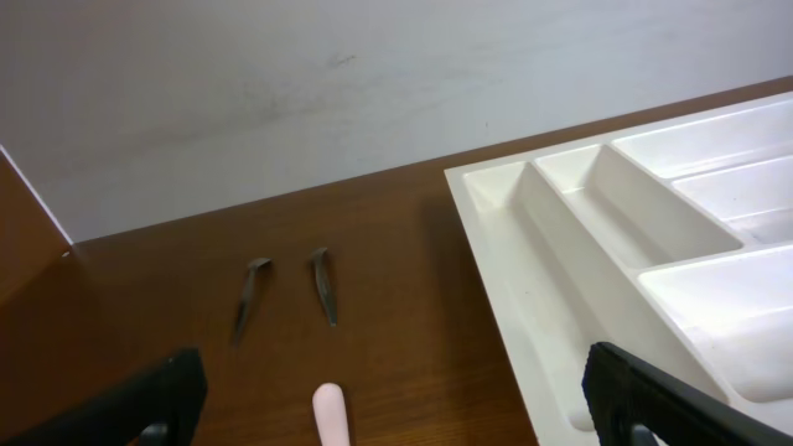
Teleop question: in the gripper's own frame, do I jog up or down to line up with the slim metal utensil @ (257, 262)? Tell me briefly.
It's down in the gripper's frame.
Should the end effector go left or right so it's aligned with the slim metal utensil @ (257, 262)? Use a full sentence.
Relative to the end effector, the slim metal utensil @ (257, 262) falls on the left.
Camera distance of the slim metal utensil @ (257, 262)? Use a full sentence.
In this image, the depth of the slim metal utensil @ (257, 262) is roughly 470mm.
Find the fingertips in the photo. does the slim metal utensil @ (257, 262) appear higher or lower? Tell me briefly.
The slim metal utensil @ (257, 262) is higher in the photo.
